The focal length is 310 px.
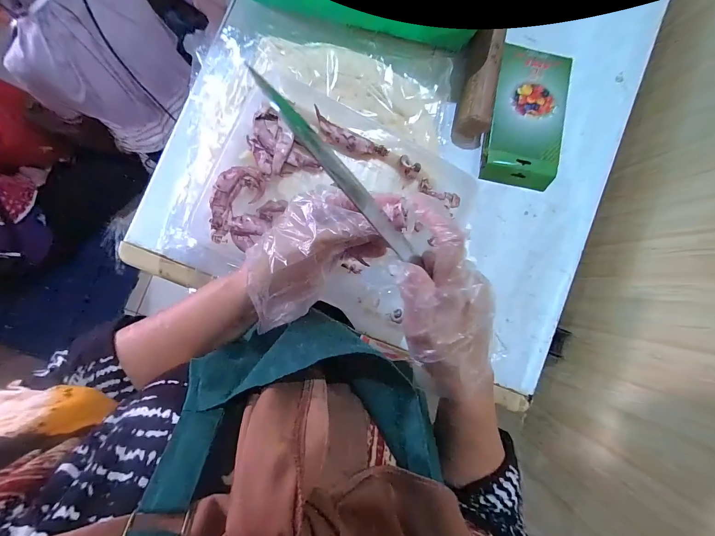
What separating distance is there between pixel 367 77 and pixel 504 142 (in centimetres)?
22.6

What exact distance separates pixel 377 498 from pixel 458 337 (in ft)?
0.40

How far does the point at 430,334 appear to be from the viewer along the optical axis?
0.24 metres

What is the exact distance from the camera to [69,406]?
0.737 feet

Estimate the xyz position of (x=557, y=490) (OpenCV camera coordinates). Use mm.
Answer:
(282, 313, 437)

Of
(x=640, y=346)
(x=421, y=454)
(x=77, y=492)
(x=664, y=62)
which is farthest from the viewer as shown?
(x=664, y=62)

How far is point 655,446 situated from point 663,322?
0.553ft

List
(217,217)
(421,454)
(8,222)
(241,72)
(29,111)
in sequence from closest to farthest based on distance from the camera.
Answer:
(421,454) < (217,217) < (241,72) < (8,222) < (29,111)

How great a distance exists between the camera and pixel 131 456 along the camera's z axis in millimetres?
176

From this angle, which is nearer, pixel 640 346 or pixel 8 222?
pixel 640 346

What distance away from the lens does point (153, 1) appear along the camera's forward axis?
3.256 ft

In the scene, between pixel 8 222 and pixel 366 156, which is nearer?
pixel 366 156

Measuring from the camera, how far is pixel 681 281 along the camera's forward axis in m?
0.42

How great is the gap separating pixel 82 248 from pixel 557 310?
1544mm

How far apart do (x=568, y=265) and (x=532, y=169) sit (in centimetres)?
16.4

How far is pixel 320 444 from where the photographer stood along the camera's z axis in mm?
166

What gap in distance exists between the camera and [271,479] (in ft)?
0.47

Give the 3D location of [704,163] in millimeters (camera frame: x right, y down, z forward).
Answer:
(479, -144, 428)

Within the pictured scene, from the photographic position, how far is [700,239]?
16.02 inches

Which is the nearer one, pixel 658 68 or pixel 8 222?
pixel 658 68

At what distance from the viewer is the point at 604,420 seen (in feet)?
1.39

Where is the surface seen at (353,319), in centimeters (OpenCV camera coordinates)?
(-0.6, 6.8, 41.1)
